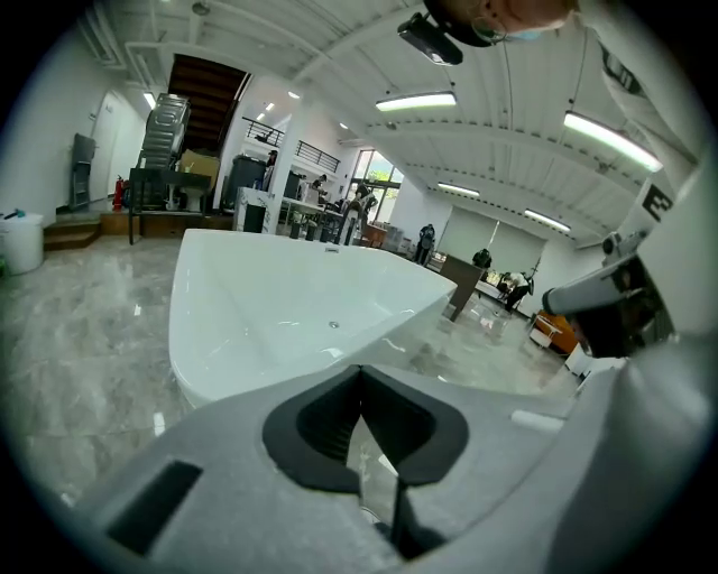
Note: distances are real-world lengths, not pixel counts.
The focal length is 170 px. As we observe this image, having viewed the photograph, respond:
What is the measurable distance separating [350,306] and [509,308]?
5.422m

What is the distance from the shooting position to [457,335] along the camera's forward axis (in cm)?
169.4

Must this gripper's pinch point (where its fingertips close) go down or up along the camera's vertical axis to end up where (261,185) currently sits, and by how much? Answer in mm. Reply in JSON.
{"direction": "up", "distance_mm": 1605}

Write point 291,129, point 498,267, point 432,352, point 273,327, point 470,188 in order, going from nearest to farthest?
1. point 273,327
2. point 432,352
3. point 291,129
4. point 470,188
5. point 498,267

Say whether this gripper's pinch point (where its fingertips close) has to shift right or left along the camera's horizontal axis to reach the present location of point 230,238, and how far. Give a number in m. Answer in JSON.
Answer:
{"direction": "left", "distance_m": 0.543}

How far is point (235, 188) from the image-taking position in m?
2.219

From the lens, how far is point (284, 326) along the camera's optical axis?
87.7 cm

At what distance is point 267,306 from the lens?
31.44 inches

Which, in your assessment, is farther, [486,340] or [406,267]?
[486,340]

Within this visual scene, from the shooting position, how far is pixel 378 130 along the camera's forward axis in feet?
9.552

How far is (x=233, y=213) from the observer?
7.405ft

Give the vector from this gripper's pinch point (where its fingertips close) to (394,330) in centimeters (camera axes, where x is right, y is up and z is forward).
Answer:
(7.1, -5.3, 24.9)

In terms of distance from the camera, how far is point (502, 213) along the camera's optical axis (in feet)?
14.154

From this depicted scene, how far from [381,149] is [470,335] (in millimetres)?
4434

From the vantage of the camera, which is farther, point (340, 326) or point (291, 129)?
point (291, 129)

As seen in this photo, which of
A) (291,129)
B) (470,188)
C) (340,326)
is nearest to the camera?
(340,326)

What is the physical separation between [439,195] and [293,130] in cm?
513.2

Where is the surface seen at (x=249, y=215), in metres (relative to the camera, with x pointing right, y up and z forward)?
(-1.492, 0.909, 2.012)

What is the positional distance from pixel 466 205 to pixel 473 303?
3572 millimetres

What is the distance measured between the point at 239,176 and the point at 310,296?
2729 mm

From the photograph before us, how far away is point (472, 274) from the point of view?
1823mm

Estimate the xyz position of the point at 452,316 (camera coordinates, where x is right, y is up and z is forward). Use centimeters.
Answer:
(125.0, -46.4, 204.7)

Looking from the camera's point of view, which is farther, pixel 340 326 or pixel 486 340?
pixel 486 340

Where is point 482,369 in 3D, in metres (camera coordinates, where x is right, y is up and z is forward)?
(1.110, -0.783, 1.206)

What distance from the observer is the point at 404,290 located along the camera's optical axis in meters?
1.381

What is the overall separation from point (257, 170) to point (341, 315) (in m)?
2.889

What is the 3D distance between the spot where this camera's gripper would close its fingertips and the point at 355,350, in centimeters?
16.1
